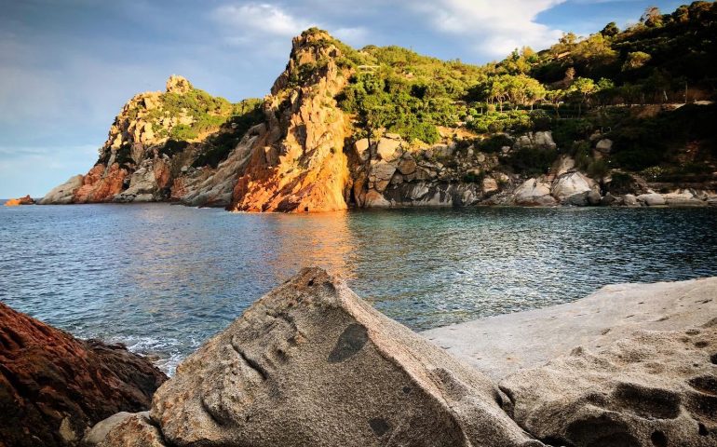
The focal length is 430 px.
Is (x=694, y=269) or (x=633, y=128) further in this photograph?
(x=633, y=128)

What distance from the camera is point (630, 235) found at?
116ft

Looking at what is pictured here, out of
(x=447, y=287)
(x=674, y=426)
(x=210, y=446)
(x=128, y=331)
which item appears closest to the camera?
(x=674, y=426)

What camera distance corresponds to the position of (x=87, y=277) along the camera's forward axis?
2641 centimetres

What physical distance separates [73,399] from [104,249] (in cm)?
3739

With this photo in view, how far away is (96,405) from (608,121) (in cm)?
8943

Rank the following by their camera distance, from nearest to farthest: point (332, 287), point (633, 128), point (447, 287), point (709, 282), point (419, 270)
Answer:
point (332, 287), point (709, 282), point (447, 287), point (419, 270), point (633, 128)

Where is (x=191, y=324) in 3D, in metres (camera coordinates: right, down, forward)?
(-6.75, 4.08, 17.22)

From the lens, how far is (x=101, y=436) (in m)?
6.34

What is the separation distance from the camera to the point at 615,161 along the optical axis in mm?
67688

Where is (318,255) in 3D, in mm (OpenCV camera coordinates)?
(-2940, 2387, 31688)

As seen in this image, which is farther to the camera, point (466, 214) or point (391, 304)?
point (466, 214)

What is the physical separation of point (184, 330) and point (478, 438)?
14.6m

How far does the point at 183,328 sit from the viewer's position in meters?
16.8

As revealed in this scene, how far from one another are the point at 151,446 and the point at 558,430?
498 centimetres

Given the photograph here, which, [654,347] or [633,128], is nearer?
[654,347]

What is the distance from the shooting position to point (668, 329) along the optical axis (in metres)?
8.55

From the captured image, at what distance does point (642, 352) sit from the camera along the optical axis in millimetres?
6371

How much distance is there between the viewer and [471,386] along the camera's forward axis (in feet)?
19.1

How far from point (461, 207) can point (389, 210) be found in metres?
13.0

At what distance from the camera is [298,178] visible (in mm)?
79625

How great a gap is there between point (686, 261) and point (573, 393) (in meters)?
25.5

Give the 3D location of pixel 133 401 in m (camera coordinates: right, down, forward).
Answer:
(-4.22, 3.35, 8.01)
